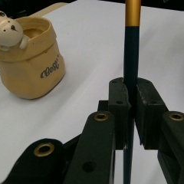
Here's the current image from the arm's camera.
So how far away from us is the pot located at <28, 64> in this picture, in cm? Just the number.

20.0

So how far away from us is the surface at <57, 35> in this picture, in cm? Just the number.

36.1

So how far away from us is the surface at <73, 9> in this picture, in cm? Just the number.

46.1

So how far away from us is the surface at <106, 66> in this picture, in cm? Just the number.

26.9

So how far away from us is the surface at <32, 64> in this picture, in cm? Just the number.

20.3

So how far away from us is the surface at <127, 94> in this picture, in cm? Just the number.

8.0

